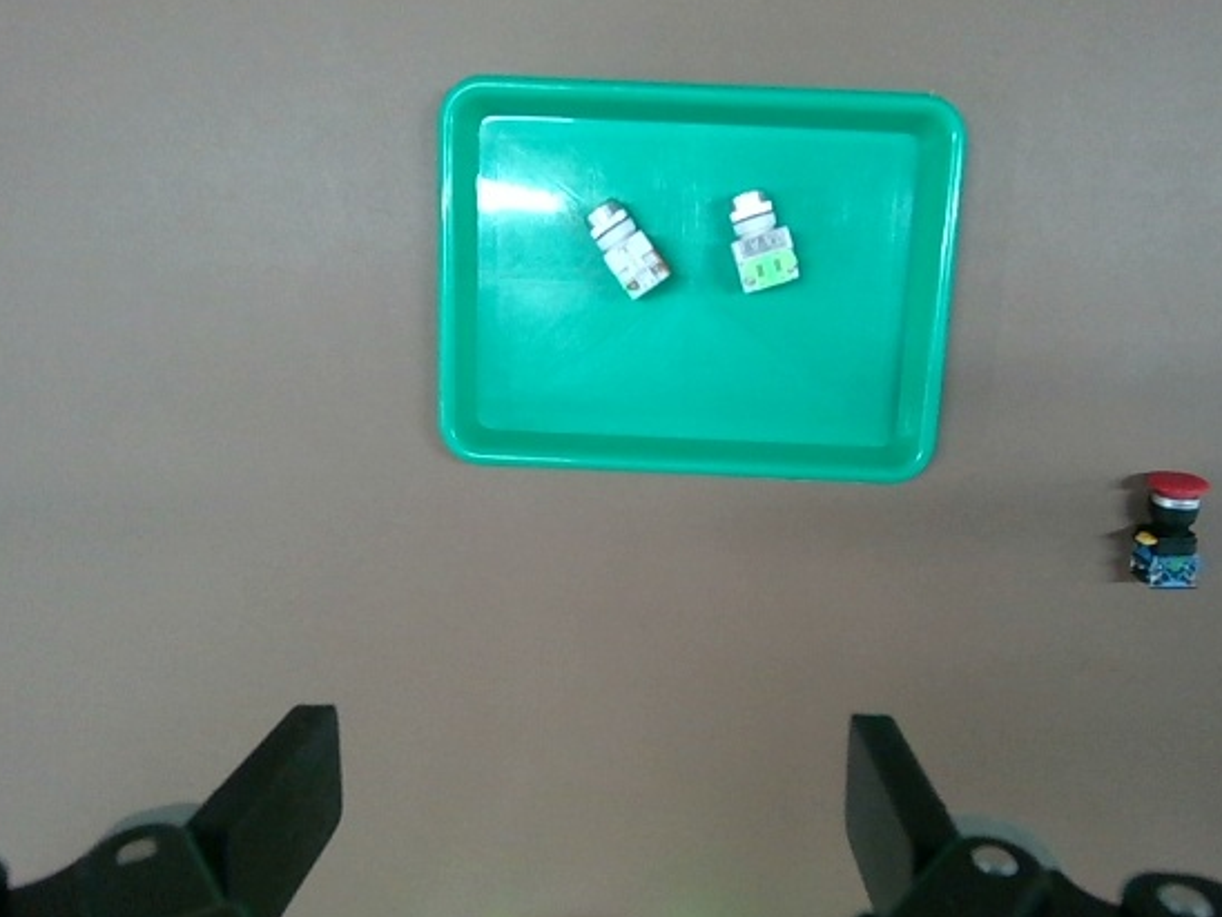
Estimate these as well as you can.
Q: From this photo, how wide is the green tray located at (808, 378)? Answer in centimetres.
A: About 33.5 centimetres.
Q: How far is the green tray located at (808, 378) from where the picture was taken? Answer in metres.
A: About 0.604 metres.
